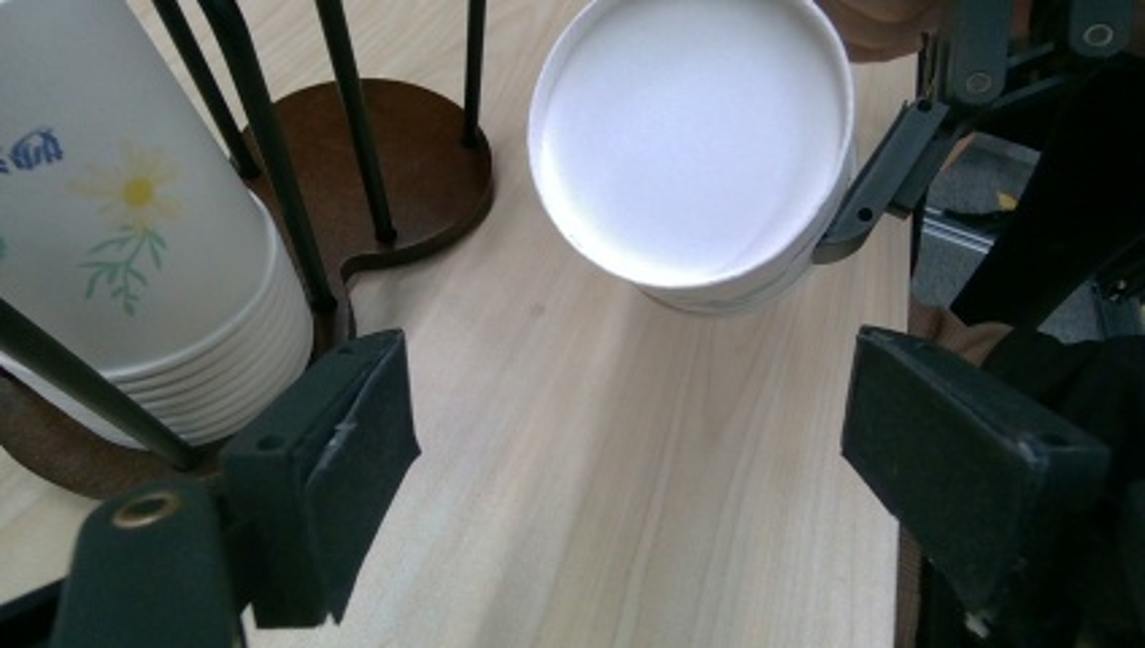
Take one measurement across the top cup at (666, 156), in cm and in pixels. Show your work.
True size ≈ 5.1 cm
Endpoints: (530, 156), (849, 156)
Size in pixels = 849 − 530 = 319 px
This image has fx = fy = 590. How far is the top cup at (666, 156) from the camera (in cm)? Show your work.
Distance = focal length × true size ÷ size in pixels = 590 × 5.1 ÷ 319 = 9.4 cm
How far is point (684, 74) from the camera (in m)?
0.096
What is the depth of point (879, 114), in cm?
33.9
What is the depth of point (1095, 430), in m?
0.263
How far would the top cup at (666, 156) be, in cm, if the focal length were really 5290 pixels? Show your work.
Distance = focal length × true size ÷ size in pixels = 5290 × 5.1 ÷ 319 = 84.6 cm
